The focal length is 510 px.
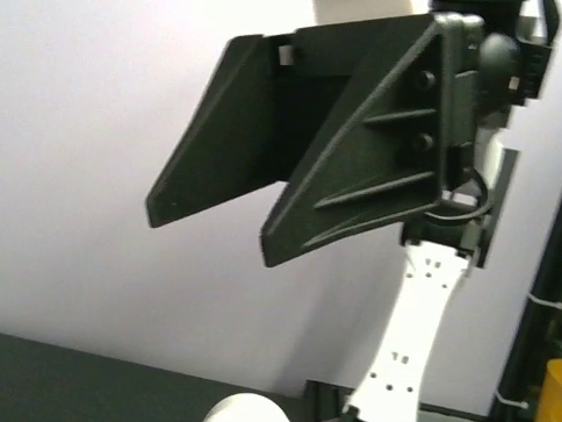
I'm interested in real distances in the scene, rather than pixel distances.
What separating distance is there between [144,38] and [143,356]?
48.6 centimetres

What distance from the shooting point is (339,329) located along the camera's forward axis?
2.529 ft

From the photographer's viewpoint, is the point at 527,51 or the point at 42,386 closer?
the point at 527,51

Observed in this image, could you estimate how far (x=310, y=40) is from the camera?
0.21 m

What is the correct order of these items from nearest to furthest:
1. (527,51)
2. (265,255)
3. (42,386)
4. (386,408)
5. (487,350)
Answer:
(265,255) → (527,51) → (386,408) → (42,386) → (487,350)

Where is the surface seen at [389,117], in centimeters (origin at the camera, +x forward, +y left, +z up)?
(17.6, -3.6, 3.1)

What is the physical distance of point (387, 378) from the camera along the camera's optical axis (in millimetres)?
456

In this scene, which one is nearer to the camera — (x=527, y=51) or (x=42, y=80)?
(x=527, y=51)

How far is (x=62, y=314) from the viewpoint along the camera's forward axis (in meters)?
0.79

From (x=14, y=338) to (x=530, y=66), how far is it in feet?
2.53

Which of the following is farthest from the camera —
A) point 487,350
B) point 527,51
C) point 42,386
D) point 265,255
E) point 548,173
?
point 487,350

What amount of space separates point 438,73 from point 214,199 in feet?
0.32

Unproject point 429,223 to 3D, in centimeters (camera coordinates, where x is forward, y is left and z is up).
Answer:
(53.3, -15.1, -1.4)

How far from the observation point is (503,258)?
0.73 meters

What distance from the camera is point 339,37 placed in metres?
0.20

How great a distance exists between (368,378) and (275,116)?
31.6 centimetres

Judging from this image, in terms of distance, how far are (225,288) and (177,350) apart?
0.14 m

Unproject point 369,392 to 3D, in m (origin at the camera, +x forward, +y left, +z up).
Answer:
(0.454, -0.079, -0.164)

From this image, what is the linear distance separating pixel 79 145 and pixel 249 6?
0.32m

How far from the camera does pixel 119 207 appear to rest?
75.4cm

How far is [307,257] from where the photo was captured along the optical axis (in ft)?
2.46

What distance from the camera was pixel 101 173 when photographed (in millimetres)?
745
